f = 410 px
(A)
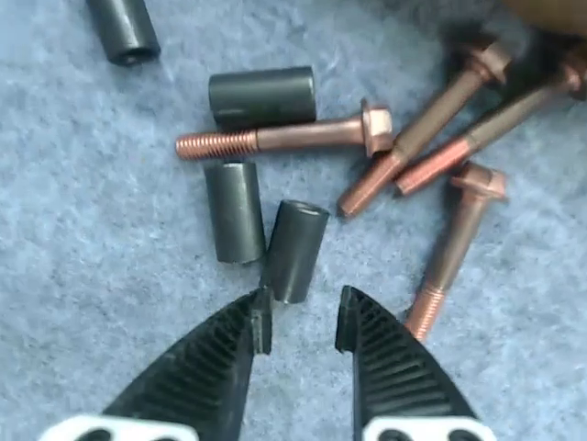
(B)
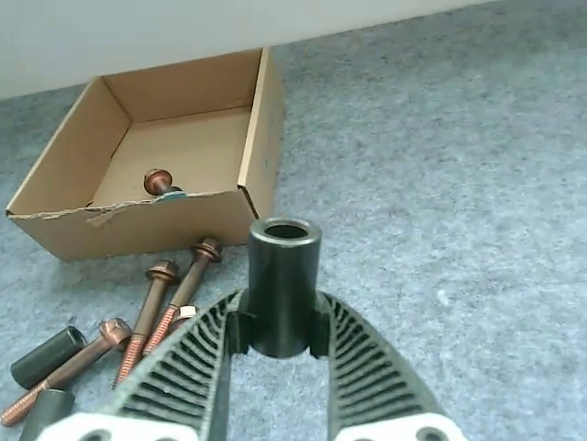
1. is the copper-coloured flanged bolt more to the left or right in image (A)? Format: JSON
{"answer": "right"}
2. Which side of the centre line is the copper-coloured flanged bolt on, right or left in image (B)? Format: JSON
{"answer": "left"}
